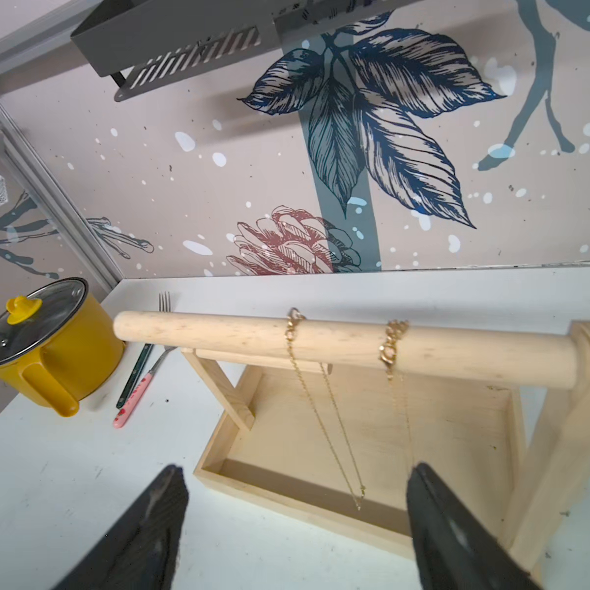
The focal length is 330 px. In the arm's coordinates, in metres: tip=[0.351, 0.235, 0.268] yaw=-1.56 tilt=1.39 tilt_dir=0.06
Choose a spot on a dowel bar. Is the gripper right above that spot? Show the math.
Dowel bar: pixel (234, 334)
Going straight down, the gripper lands: below the image
Offset right in the image ≈ -0.035 m
Offset up in the image ≈ 0.074 m
Image right, in the arm's axes = (cos(yaw), sin(yaw)) = (cos(-1.56), sin(-1.56)) = (0.011, -1.000)
Image up, in the arm's axes = (-sin(yaw), cos(yaw)) = (1.000, 0.011)
Move = offset right × image right + offset up × image up = -0.035 × (0.011, -1.000) + 0.074 × (1.000, 0.011) = (0.074, 0.036) m
Goal = tip + move = (0.351, 0.235) + (0.074, 0.036) = (0.425, 0.271) m
Distance to move = √(0.074² + 0.036²) = 0.082 m
Lined up (within 0.02 m)? 0.082 ≥ 0.02, so no
